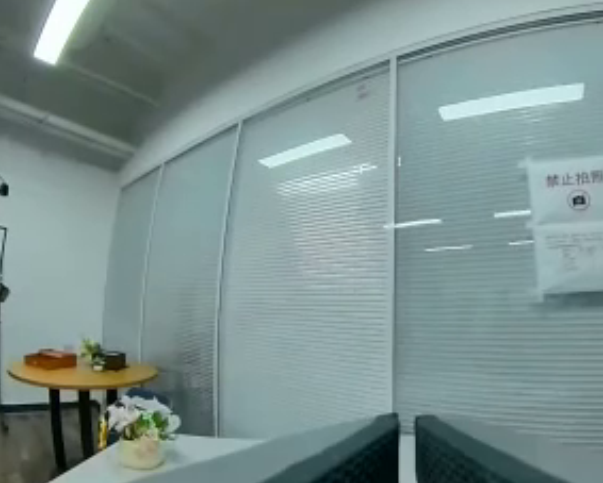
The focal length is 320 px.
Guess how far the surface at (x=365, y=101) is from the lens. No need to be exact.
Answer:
about 1.47 m
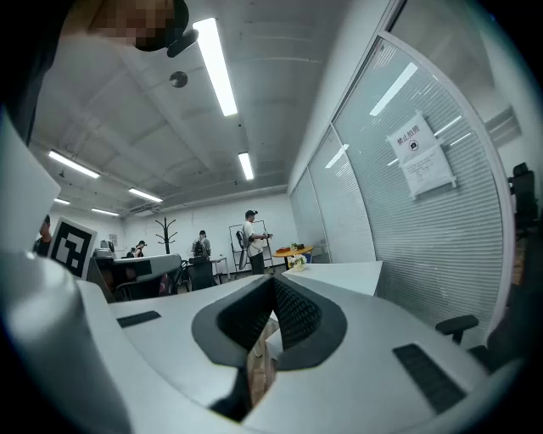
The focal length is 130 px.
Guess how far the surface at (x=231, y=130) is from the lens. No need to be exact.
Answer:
about 2.76 m
